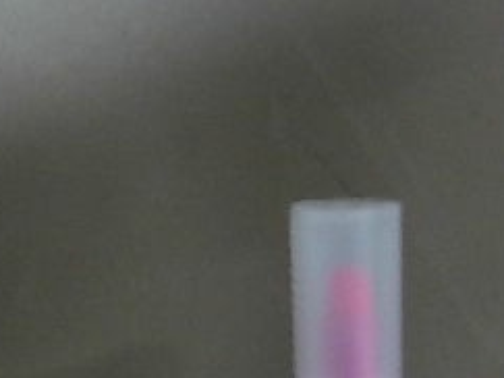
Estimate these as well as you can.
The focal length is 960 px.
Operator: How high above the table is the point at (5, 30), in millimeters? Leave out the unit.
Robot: 0
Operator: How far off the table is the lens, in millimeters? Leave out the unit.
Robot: 200
